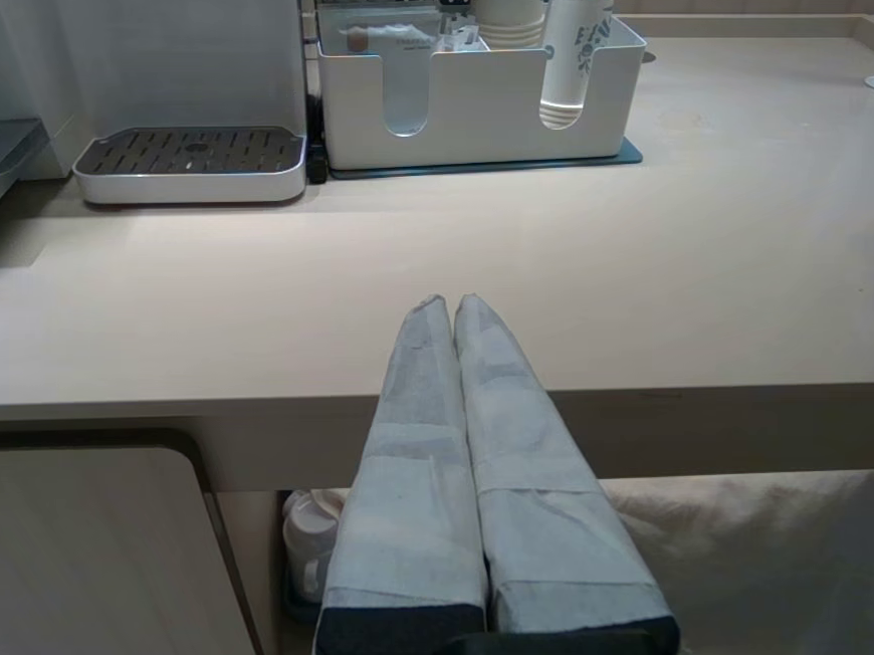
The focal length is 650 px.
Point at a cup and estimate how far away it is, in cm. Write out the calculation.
Pixel: (580, 16)
Edges: (542, 39), (598, 47)
Span in pixels = √((598 - 542)² + (47 - 39)²) = 57 px
Real span ≈ 4.7 cm
Depth = focal length · real span / span in pixels = 650 · 4.7 / 57 = 53.6 cm
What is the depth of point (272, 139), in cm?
58.2
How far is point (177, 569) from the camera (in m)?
0.505
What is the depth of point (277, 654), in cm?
73.1
